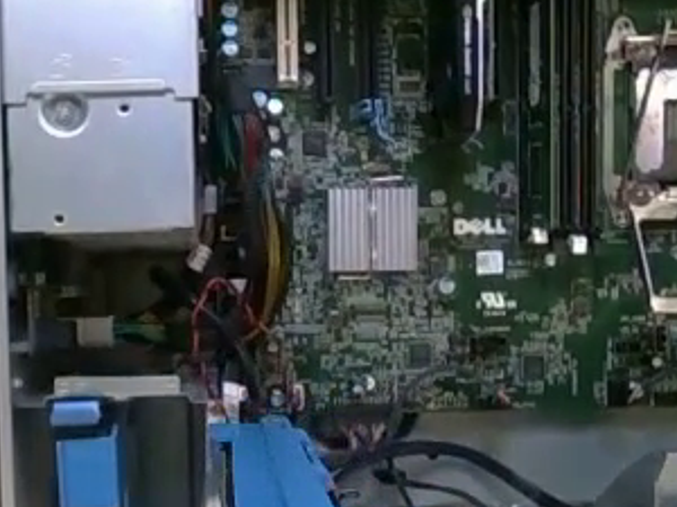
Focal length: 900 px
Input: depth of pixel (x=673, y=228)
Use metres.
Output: About 0.492m
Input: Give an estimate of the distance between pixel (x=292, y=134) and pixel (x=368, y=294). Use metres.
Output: About 0.090m
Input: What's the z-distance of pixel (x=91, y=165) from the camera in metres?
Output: About 0.305m
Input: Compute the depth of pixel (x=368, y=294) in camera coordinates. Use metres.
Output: About 0.467m
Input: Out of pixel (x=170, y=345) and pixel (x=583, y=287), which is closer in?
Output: Pixel (x=170, y=345)
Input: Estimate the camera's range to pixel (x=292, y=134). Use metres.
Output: About 0.464m
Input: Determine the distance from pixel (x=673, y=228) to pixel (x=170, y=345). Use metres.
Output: About 0.270m
